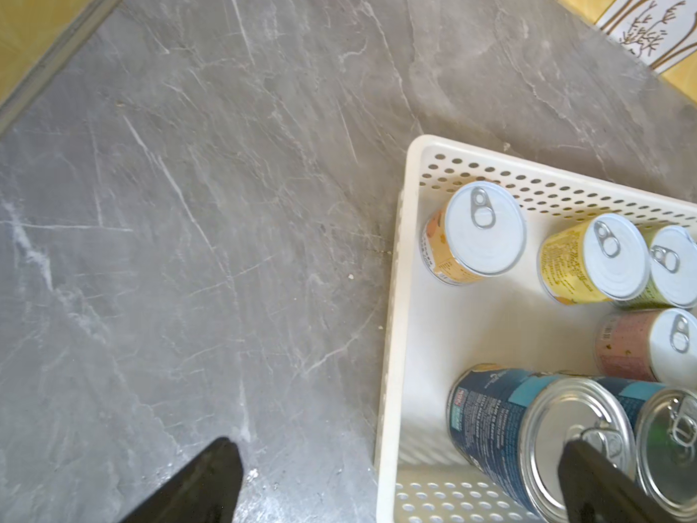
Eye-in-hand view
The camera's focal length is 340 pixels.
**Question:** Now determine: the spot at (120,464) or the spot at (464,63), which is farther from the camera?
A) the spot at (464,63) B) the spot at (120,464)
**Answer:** A) the spot at (464,63)

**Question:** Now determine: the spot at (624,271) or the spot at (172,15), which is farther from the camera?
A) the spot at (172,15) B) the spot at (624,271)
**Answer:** A) the spot at (172,15)

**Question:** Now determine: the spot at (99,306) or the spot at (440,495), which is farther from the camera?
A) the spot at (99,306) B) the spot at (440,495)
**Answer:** A) the spot at (99,306)

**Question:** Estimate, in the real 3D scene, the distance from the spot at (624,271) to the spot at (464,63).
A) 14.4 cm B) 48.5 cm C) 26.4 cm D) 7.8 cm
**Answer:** C) 26.4 cm

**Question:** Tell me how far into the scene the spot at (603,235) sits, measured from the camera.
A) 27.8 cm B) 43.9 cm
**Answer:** A) 27.8 cm

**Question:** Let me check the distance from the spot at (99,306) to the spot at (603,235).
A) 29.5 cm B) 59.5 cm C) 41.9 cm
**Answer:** C) 41.9 cm

